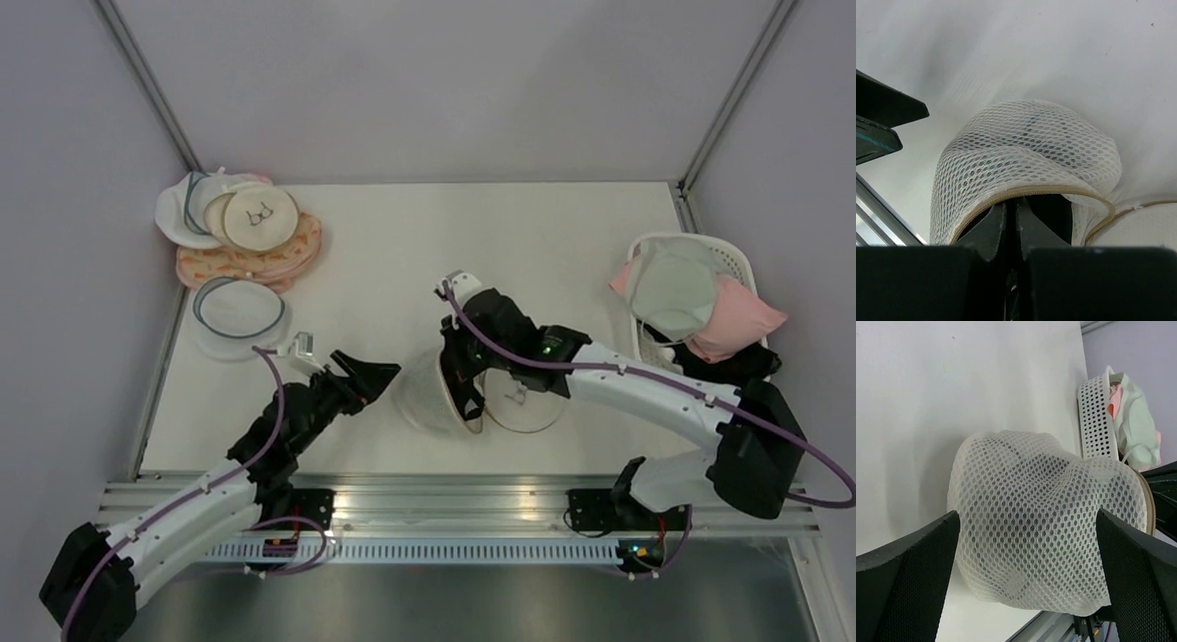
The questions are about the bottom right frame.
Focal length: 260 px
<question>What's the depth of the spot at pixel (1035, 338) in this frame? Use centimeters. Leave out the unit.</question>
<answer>48.8</answer>
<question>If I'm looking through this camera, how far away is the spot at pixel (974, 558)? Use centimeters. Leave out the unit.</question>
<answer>19.6</answer>
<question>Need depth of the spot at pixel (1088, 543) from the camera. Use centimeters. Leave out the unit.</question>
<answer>18.6</answer>
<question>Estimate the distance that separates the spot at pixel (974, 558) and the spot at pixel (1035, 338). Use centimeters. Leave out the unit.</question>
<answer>44.1</answer>
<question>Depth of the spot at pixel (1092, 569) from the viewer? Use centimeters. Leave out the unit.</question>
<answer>18.9</answer>
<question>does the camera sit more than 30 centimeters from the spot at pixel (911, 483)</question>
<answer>No</answer>
